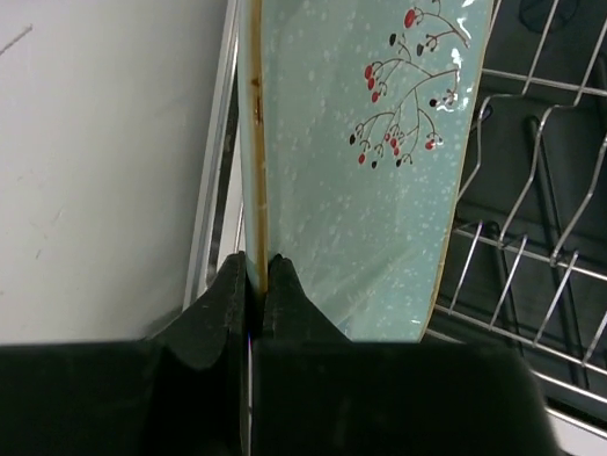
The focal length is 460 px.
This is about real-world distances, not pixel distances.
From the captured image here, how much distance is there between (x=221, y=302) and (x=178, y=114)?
0.461 metres

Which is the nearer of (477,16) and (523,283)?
(477,16)

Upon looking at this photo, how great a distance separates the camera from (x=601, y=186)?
30.4cm

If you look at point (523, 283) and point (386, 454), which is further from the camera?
point (523, 283)

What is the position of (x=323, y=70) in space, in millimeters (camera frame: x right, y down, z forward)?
(7, -52, 146)

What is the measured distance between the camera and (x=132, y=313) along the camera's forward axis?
0.580m

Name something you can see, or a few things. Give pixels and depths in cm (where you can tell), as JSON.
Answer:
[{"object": "white wire dish rack", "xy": [561, 222]}, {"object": "pale mint-green plate", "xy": [375, 128], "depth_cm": 17.6}]

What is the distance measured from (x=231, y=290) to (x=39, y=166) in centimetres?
37.2

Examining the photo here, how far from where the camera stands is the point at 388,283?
8.40 inches

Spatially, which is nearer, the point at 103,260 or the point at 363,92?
the point at 363,92

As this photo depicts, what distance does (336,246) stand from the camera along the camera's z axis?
17.9 cm

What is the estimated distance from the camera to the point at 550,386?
0.333m

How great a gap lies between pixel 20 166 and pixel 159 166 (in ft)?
0.545

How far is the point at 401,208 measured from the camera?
0.671 ft

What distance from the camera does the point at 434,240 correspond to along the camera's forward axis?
0.724 ft

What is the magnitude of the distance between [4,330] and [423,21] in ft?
1.481

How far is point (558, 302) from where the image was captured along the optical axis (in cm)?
32.2

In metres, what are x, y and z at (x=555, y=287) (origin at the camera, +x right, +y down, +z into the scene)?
(0.174, 0.041, 0.320)
